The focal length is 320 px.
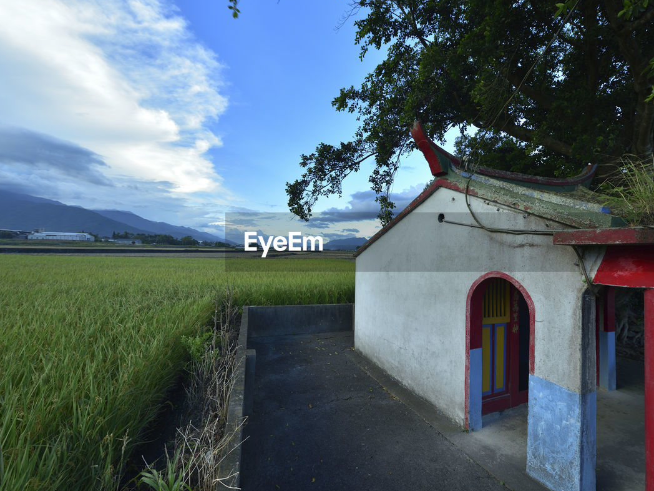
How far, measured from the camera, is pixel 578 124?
23.7ft

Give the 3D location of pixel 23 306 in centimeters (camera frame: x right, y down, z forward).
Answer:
(-634, 127, 716)

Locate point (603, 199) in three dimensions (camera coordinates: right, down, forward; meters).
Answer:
(3.26, -0.54, 3.59)

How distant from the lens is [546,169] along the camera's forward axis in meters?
9.58

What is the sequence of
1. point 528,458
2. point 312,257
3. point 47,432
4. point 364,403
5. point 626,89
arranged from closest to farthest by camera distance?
1. point 47,432
2. point 528,458
3. point 364,403
4. point 626,89
5. point 312,257

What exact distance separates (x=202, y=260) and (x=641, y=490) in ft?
98.6

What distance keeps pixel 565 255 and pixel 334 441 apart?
3660 mm

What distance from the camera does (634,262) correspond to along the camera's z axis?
268 centimetres

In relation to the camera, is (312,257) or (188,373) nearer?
(188,373)

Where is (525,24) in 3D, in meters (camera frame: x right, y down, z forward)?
(4.59, -5.09, 7.06)

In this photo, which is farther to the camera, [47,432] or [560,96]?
[560,96]

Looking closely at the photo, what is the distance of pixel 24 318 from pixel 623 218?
8729 millimetres

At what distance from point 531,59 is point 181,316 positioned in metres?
10.0

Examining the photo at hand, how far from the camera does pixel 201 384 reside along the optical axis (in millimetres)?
4842

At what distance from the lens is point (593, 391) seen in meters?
3.06

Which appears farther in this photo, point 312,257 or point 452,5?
point 312,257

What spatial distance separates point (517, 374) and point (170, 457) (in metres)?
5.07

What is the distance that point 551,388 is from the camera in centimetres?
327

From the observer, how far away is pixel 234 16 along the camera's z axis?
3781mm

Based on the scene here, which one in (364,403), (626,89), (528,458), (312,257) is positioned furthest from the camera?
(312,257)

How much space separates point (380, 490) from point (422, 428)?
143 centimetres

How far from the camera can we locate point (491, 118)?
8.15 metres

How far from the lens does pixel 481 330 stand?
4453 millimetres
